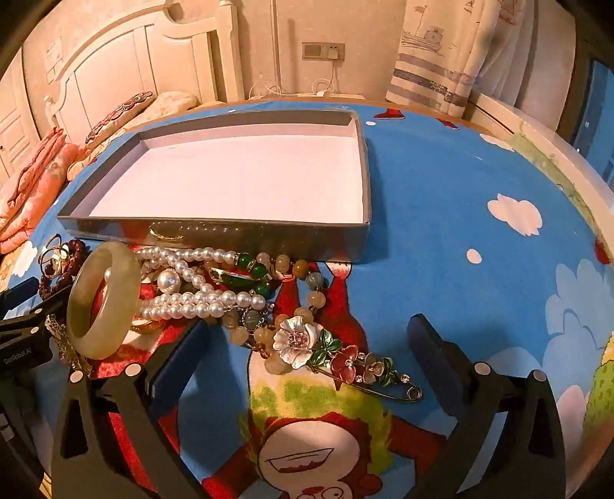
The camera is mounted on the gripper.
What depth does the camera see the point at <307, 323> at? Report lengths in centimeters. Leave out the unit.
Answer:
10.5
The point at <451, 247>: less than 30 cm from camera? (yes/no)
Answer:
Yes.
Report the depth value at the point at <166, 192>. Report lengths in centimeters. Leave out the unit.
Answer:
18.2
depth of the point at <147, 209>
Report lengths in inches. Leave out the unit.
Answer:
6.7
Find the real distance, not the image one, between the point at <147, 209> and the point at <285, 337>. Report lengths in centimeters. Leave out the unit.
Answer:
16.8
